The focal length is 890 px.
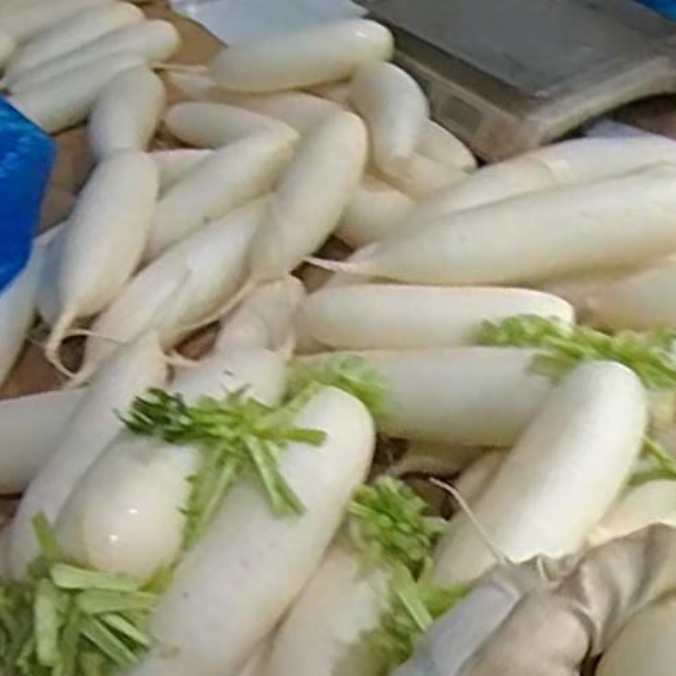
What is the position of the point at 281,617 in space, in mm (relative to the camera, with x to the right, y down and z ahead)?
(-33, 166, 535)

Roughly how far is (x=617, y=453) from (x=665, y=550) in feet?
0.833

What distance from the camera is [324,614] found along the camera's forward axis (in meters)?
0.543

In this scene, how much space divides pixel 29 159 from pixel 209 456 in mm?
387

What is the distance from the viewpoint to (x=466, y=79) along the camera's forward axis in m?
0.992

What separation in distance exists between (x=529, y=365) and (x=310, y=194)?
0.304 metres

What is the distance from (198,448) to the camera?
0.543 metres

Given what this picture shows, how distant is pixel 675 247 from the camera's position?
738mm

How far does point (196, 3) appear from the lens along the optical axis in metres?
1.374

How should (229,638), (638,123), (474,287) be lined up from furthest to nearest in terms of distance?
(638,123) → (474,287) → (229,638)

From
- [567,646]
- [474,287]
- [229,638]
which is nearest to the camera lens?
[567,646]

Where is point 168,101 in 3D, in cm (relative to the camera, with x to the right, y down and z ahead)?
(-21.6, -30.2, 112.6)

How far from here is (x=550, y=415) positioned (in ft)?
1.762

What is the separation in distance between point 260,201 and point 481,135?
0.875 ft

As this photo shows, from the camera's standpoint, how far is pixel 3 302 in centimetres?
81.9

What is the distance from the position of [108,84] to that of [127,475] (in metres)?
0.702

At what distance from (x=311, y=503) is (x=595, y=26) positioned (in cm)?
71.8

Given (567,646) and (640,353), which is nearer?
(567,646)

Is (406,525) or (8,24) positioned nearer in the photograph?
(406,525)

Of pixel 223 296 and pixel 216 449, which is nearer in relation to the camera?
pixel 216 449

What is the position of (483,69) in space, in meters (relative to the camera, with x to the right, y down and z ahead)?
(0.164, -0.302, 0.990)

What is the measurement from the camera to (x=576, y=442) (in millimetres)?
520

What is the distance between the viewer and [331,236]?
2.745 feet
